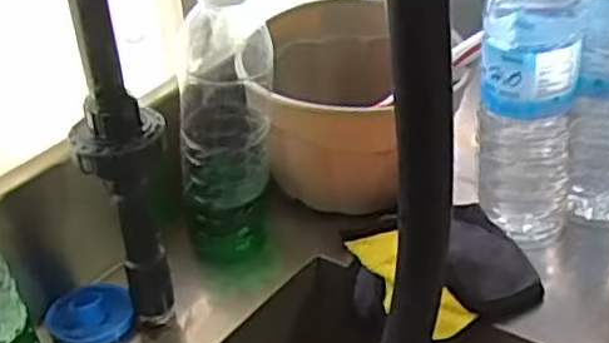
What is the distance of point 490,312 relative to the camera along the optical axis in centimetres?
49.9

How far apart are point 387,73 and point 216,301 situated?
26.1 centimetres

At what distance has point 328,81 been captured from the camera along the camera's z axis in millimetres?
679

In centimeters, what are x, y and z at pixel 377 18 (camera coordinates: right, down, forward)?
(6.0, -12.6, 65.9)

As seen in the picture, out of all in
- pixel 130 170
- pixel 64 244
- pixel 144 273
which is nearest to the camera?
pixel 130 170

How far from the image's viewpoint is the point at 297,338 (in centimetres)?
56.6

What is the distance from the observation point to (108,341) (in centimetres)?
51.1

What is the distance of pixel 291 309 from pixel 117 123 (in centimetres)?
19.5

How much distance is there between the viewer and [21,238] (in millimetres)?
508

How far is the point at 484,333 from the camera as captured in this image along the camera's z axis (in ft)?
1.637

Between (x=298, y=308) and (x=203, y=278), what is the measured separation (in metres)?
0.070

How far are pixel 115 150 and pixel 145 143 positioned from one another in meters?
0.017

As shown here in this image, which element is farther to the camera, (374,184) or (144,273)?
(374,184)

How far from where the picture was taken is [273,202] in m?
0.604

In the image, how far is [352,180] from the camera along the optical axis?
1.869ft

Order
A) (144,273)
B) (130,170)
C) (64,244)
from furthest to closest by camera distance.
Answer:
(64,244), (144,273), (130,170)

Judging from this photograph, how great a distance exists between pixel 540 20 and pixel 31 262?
0.377 meters

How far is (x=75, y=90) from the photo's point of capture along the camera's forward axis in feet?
1.682

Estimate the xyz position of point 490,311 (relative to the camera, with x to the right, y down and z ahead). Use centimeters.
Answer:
(11.7, 8.8, 50.0)

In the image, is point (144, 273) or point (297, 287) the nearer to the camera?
point (144, 273)

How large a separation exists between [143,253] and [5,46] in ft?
0.494

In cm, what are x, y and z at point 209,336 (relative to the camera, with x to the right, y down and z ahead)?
(-6.2, 10.9, 52.0)
